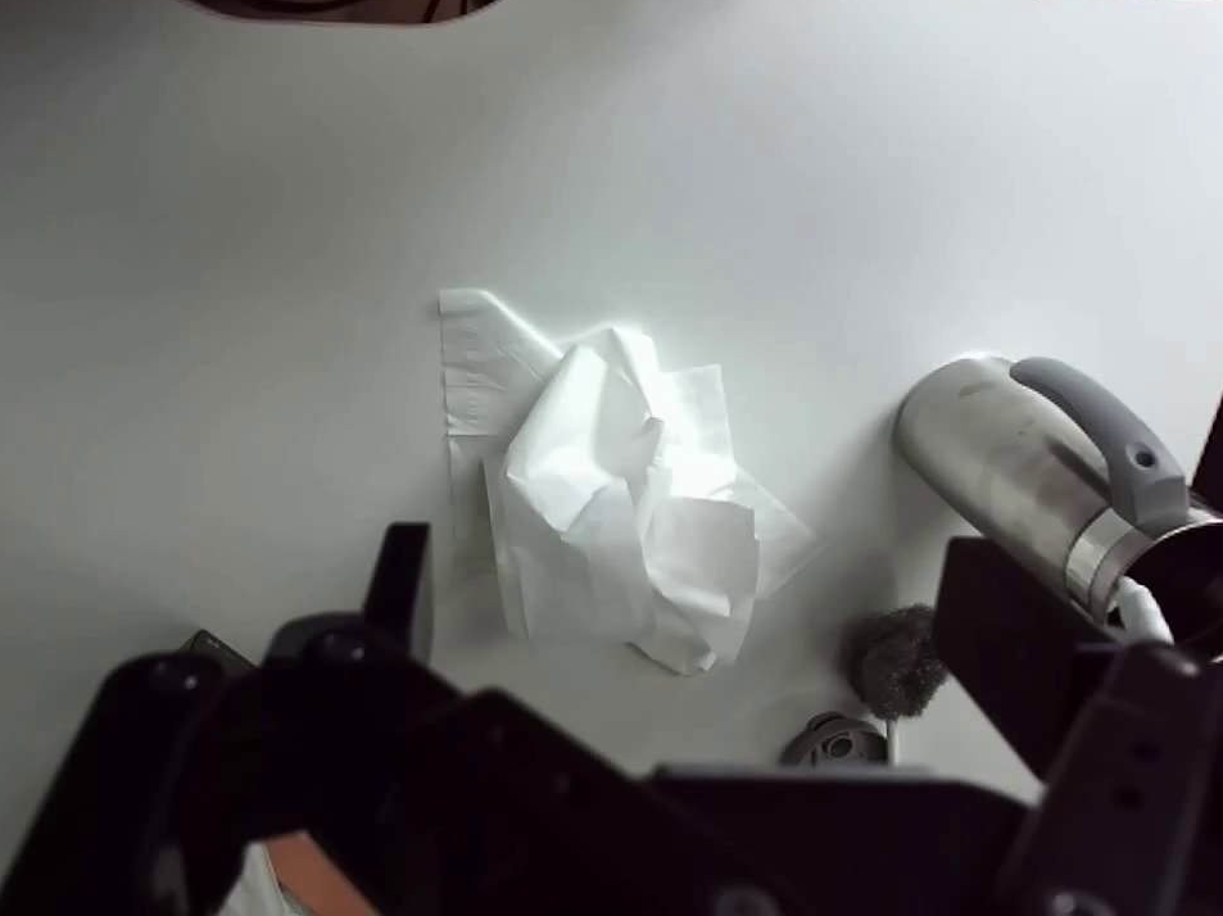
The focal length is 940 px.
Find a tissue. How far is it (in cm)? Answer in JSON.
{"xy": [642, 542], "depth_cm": 57.4}
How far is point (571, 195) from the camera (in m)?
0.59
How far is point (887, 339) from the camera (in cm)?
63.8
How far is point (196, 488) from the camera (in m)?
0.66
